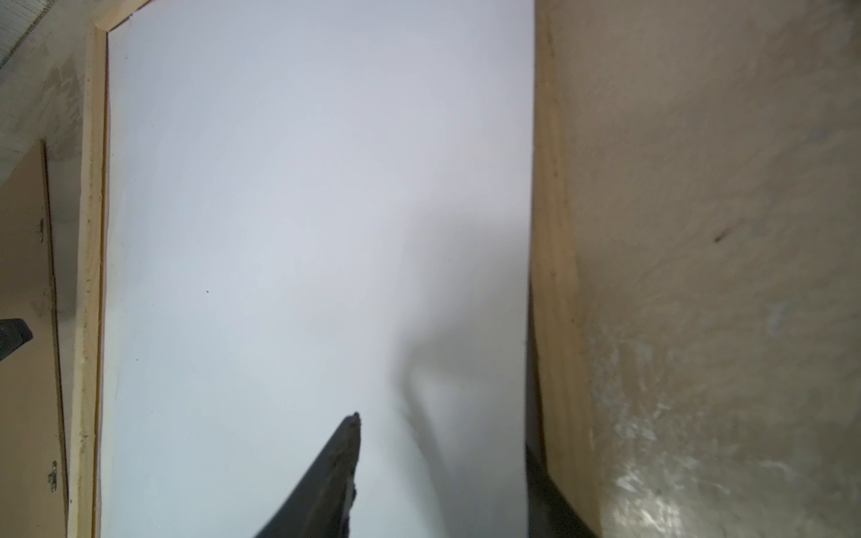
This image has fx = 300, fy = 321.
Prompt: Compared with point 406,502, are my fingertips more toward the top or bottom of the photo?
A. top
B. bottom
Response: A

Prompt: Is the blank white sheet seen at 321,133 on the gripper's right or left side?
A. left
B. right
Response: A

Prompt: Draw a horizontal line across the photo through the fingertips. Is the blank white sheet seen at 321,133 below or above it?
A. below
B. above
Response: B

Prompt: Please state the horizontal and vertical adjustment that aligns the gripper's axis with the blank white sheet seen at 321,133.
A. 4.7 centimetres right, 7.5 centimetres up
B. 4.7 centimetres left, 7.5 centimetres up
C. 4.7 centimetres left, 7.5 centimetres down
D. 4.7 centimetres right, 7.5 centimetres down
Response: B

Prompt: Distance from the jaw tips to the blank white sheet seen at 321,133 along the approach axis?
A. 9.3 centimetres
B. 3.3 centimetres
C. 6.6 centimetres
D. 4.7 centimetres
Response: A

